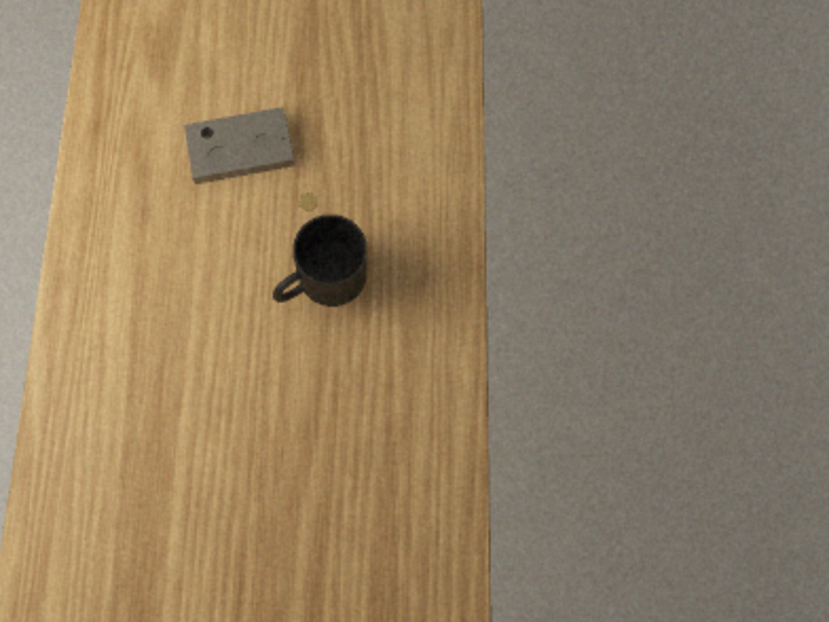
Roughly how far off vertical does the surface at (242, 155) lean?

90°.

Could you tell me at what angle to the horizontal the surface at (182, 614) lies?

0°.

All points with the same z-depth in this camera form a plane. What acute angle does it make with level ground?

15°.

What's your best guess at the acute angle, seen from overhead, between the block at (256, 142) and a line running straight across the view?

12°.

